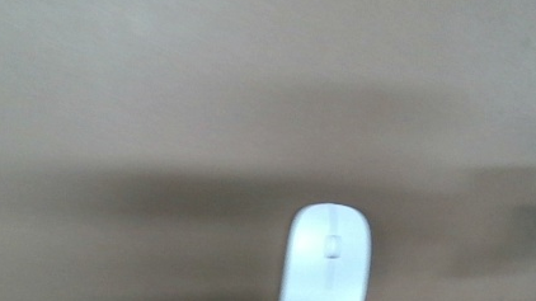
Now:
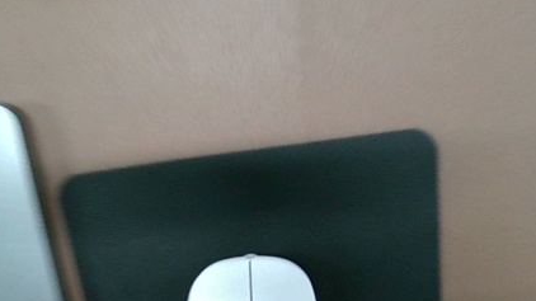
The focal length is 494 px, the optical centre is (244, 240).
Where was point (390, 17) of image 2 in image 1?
out of view
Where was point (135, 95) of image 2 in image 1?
out of view
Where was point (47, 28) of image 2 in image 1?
out of view
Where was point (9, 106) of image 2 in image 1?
out of view
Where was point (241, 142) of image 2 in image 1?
out of view
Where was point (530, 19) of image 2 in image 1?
out of view
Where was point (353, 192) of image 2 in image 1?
out of view
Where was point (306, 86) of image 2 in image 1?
out of view
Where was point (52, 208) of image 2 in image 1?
out of view
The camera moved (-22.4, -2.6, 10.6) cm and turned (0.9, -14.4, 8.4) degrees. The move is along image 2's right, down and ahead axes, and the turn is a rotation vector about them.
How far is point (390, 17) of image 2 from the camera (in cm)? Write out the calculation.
Match in image 1: out of view, so can't triangulate
Depth by eye ≈ 19.4 cm
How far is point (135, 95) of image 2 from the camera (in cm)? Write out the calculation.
Match in image 1: out of view, so can't triangulate
Depth by eye ≈ 20.3 cm
